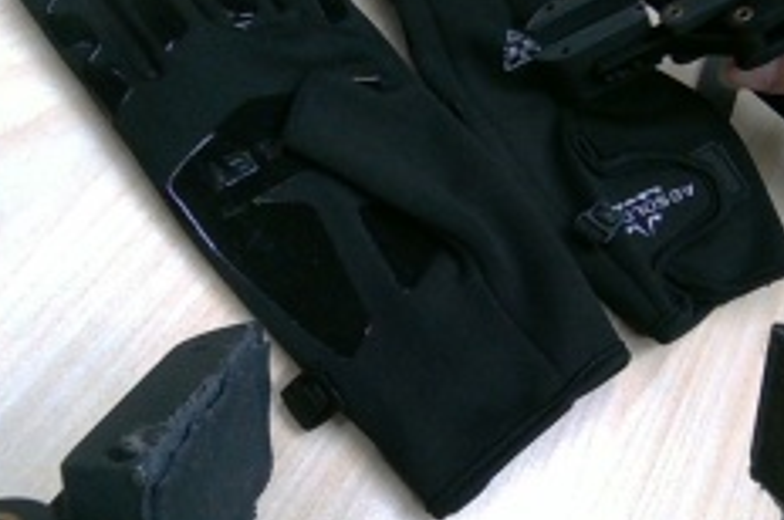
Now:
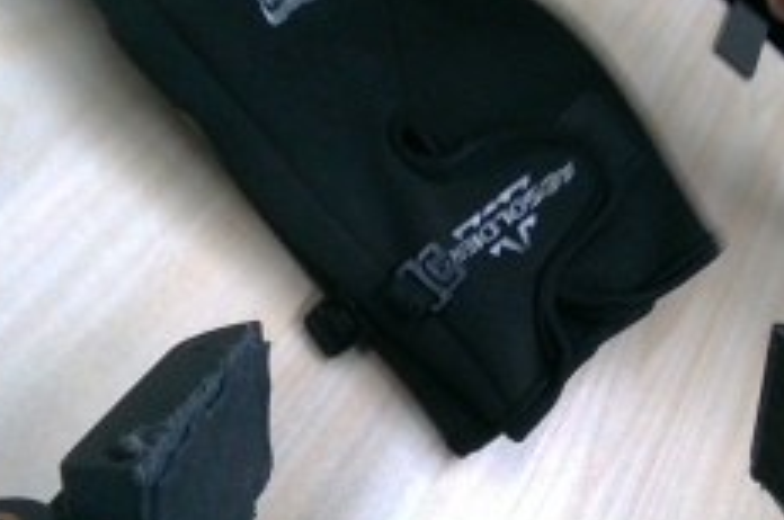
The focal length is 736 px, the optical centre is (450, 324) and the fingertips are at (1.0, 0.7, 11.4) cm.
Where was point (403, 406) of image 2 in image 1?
[380, 476]
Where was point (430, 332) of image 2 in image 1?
[403, 404]
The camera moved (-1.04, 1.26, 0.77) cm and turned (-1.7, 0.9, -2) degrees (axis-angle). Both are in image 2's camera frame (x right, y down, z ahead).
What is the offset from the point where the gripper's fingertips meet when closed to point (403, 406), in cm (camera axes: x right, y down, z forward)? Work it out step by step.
In image 1: (380, 476)
Lens distortion: small
With the camera's turn undone = (380, 476) rotated by (1.7, -0.9, 2) degrees = (364, 451)
Shift in y = 451 - 406 = 45 px
Pixels from centre = 451 - 324 = 127 px
Depth = (focal length × move down - pixels from centre × move ahead) / shift = (736 × 1.26 - 127 × 0.77) / 45 = (927.36 - 97.79) / 45 = 829.57 / 45 = 18.4 cm
Right of the camera = (x - centre x) × depth / focal length = (403 - 450) × 18.4 / 736 = -1.2 cm
Down from the camera = (y - centre y) × depth / focal length = (406 - 324) × 18.4 / 736 = 2.0 cm
From the fingertips = (right, down, depth) - fingertips = (-1.2, 2.0, 18.4) - (1.0, 0.7, 11.4) = (-2.2, 1.3, 7.0) cm
Would the fingertips close on that exact spot? no
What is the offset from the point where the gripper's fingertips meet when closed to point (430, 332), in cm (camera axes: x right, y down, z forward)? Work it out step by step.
In image 1: (403, 404)
Lens distortion: small
With the camera's turn undone = (403, 404) rotated by (1.7, -0.9, 2) degrees = (389, 380)
Shift in y = 380 - 332 = 48 px
Pixels from centre = 380 - 324 = 56 px
Depth = (focal length × move down - pixels from centre × move ahead) / shift = (736 × 1.26 - 56 × 0.77) / 48 = (927.36 - 43.12) / 48 = 884.24 / 48 = 18.4 cm
Right of the camera = (x - centre x) × depth / focal length = (430 - 450) × 18.4 / 736 = -0.5 cm
Down from the camera = (y - centre y) × depth / focal length = (332 - 324) × 18.4 / 736 = 0.2 cm
From the fingertips = (right, down, depth) - fingertips = (-0.5, 0.2, 18.4) - (1.0, 0.7, 11.4) = (-1.5, -0.5, 7.0) cm
Would the fingertips close on that exact spot? no
